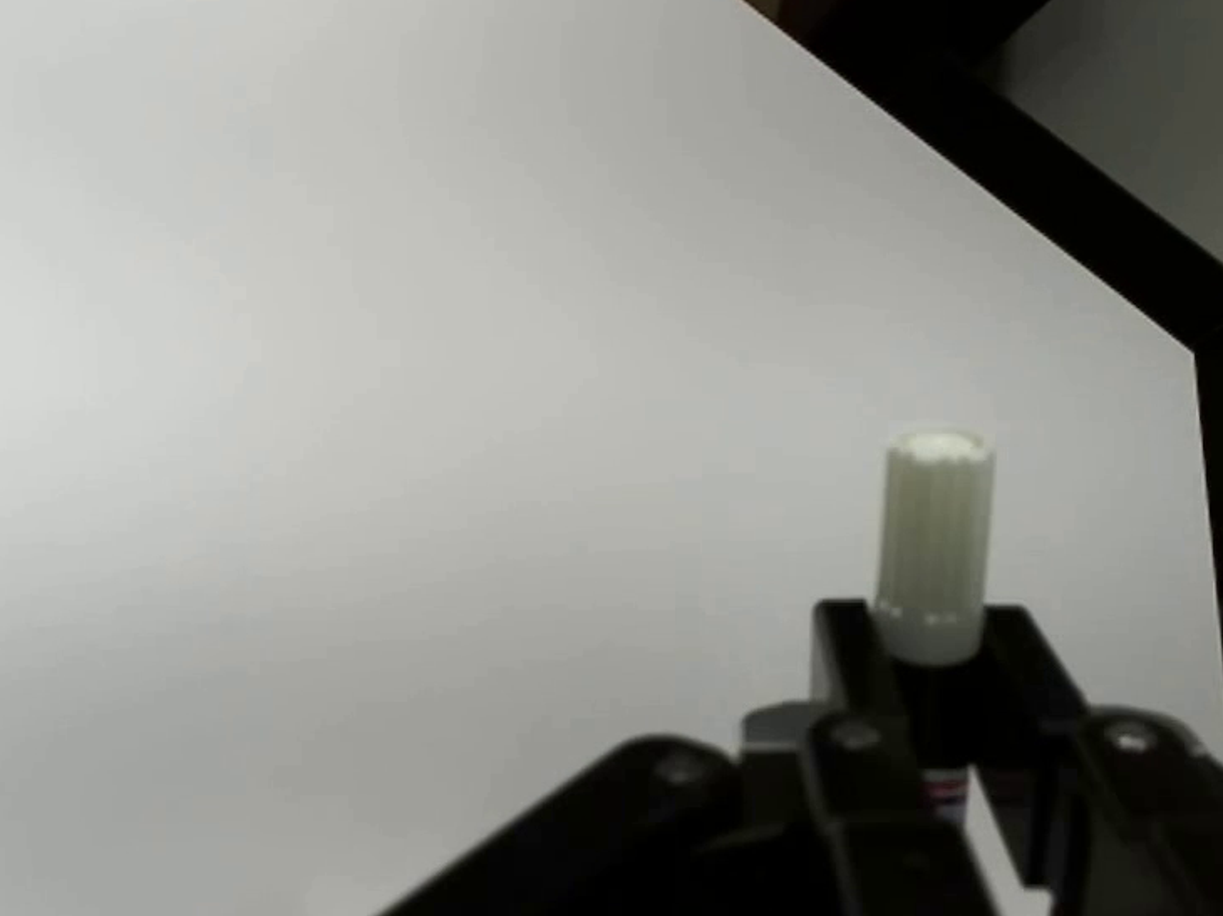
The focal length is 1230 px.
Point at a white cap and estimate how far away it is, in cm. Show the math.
Pixel: (937, 509)
Edge pixels: (924, 665), (941, 432)
Size in the image = √((941 - 924)² + (665 - 432)²) = 234 px
Actual size ≈ 3.1 cm
Distance = focal length × actual size / size in the image = 1230 × 3.1 / 234 = 16.3 cm
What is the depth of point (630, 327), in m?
0.542
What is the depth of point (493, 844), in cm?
10.9
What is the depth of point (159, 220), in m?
0.423
